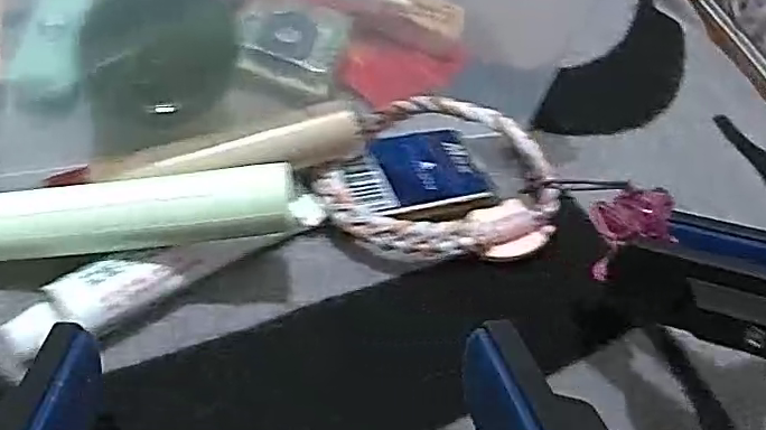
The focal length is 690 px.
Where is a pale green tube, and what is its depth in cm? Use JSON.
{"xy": [106, 217], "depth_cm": 14.4}
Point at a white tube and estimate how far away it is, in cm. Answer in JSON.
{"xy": [106, 293], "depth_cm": 14.5}
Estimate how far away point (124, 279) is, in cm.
14.8
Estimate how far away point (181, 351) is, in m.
0.152
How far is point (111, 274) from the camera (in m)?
0.147
